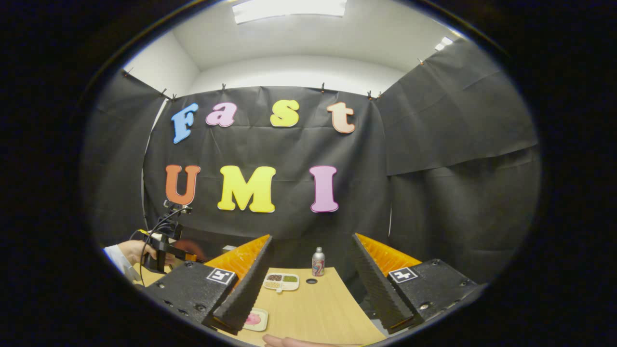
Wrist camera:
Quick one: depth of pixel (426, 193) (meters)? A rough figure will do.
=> 0.61m.
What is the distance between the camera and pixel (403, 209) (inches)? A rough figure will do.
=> 30in.
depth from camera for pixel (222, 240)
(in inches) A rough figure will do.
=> The camera is 30in from pixel (222, 240).
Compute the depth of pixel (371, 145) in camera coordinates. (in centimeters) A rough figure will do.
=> The camera is 96cm from pixel (371, 145).
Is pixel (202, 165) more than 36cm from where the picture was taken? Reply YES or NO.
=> YES
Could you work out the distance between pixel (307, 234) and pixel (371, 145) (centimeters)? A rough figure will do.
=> Straight line: 77cm.
